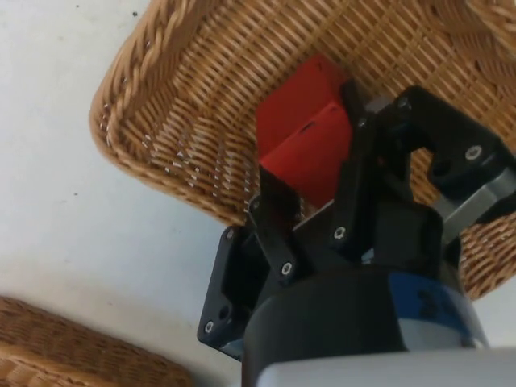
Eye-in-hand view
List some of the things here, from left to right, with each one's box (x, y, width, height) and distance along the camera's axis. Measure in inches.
brown wicker basket: [0, 298, 193, 89], 17.2 in
brown wicker basket: [90, 0, 426, 298], 11.6 in

